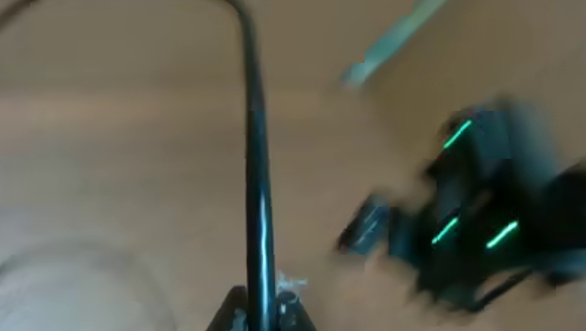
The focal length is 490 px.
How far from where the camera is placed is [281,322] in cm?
7.9

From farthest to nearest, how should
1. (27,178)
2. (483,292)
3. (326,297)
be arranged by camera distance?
1. (326,297)
2. (27,178)
3. (483,292)

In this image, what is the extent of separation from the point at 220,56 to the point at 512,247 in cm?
57.9

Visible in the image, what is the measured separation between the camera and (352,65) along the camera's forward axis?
1030 millimetres

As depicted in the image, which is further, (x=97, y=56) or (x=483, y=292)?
(x=97, y=56)

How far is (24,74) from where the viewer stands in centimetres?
63.8

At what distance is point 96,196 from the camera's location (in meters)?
0.646

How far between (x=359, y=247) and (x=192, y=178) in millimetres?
368

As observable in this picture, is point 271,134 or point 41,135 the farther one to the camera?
point 271,134

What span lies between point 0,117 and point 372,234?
512 millimetres

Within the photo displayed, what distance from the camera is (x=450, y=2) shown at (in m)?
0.926

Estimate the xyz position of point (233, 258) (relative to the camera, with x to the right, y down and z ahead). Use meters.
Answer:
(-0.087, 0.135, 0.714)

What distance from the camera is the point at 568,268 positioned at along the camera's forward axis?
31.7 centimetres

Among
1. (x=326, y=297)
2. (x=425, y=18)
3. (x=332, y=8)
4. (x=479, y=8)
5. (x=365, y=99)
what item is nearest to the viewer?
(x=326, y=297)

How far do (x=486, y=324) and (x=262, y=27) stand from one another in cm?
67.9

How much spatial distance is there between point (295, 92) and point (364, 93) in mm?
203

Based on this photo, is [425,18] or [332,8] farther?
[425,18]

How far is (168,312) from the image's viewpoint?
0.621m

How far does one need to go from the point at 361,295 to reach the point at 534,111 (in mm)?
416

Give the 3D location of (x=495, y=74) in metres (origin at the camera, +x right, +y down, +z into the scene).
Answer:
(0.362, -0.164, 0.879)

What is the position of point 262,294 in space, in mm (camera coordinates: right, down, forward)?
(-5, 22, 86)

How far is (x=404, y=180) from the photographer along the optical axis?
1.028 metres

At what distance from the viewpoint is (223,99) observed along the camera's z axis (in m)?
0.866
